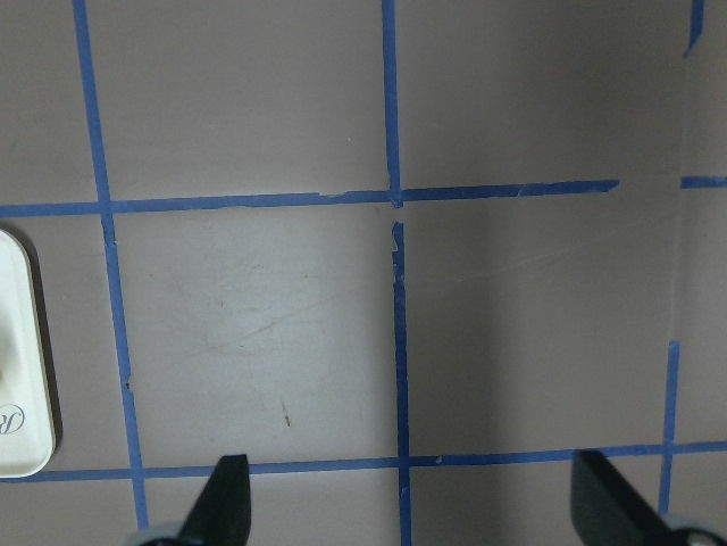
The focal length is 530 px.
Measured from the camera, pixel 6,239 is 43.1 cm away.
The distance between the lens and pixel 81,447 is 47.1 cm.
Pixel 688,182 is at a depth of 43.8 cm.
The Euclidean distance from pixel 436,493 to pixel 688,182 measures 34.7 cm.
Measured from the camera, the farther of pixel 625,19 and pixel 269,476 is pixel 269,476.
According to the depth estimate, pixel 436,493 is 48.4 cm from the camera.
